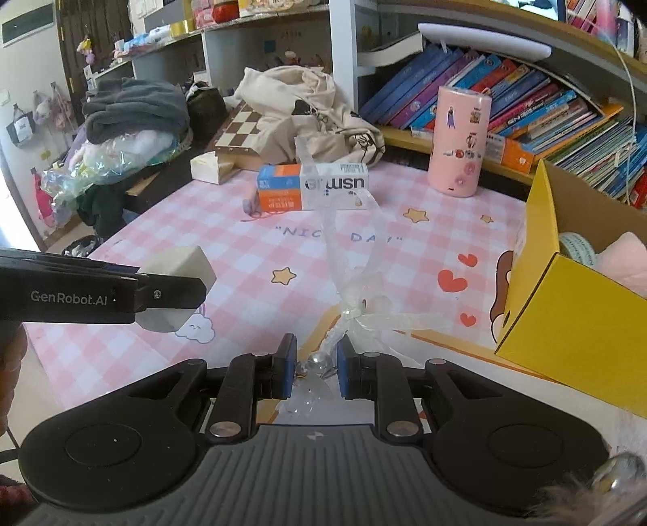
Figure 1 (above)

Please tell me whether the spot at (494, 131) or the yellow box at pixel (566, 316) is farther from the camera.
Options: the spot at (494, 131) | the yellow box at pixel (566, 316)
the spot at (494, 131)
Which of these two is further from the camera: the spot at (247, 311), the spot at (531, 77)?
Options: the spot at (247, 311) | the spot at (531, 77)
the spot at (531, 77)
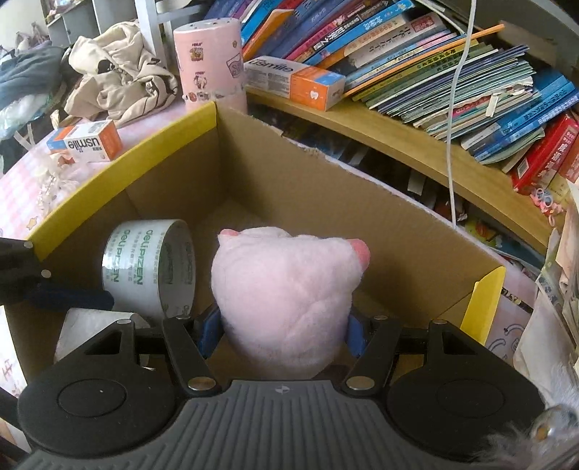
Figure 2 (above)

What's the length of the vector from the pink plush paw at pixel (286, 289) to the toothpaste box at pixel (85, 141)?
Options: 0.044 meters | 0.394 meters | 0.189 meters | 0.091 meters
0.394 meters
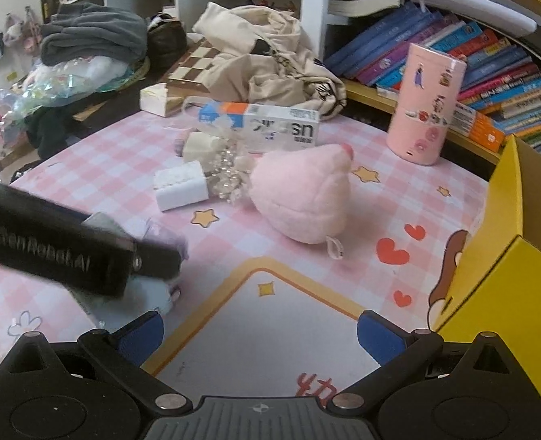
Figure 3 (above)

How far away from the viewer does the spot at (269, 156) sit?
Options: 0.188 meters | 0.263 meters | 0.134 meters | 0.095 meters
0.263 meters
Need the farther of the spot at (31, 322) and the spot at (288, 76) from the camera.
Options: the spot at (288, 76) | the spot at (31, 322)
the spot at (288, 76)
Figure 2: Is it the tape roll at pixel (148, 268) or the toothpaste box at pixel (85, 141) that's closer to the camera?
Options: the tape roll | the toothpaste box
the tape roll
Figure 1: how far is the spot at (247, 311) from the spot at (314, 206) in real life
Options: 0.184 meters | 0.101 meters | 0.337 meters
0.184 meters
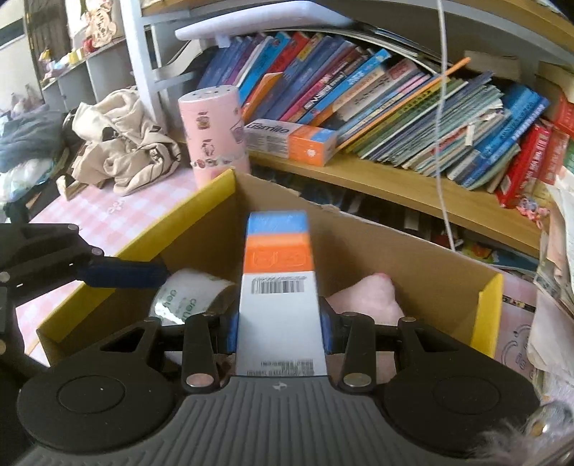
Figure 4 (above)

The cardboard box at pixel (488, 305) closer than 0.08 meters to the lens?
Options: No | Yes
No
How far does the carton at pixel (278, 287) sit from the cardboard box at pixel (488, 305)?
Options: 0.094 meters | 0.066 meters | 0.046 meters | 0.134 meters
0.134 meters
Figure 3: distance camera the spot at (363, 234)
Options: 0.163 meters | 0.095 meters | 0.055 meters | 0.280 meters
0.280 meters
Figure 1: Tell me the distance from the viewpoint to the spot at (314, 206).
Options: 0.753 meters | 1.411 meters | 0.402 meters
0.402 meters
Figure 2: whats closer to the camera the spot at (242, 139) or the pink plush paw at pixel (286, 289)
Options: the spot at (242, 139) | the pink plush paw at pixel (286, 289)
the pink plush paw at pixel (286, 289)
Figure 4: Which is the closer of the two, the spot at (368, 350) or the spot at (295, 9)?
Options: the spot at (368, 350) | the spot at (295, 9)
the spot at (368, 350)
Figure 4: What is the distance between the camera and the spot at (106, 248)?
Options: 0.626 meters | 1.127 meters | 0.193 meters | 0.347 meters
0.347 meters
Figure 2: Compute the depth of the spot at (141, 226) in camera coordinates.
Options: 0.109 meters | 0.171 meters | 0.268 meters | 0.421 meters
0.171 meters
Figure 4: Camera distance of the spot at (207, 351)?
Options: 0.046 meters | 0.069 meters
0.069 meters
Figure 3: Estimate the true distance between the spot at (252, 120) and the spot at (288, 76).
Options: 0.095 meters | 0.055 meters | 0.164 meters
0.164 meters
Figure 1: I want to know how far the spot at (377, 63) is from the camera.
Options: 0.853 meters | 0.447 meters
0.447 meters
